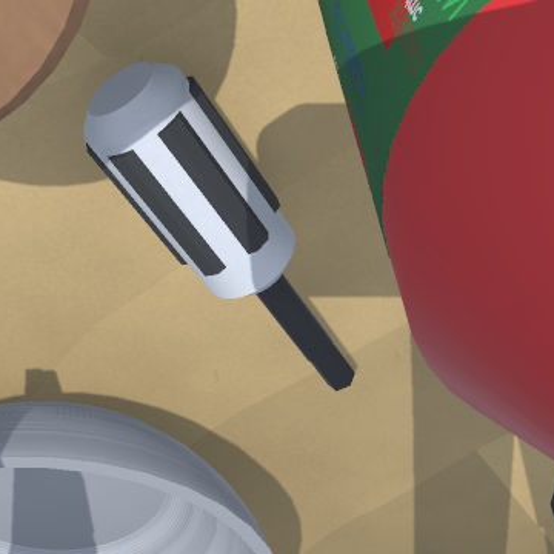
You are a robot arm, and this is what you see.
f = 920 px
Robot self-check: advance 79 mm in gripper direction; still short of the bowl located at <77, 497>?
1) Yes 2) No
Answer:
2
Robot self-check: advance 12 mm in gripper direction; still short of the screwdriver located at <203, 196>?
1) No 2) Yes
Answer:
2
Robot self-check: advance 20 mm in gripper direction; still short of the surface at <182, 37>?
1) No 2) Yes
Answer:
2
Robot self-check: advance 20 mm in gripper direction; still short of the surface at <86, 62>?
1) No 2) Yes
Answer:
2
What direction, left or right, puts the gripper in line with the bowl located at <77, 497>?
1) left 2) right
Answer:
1
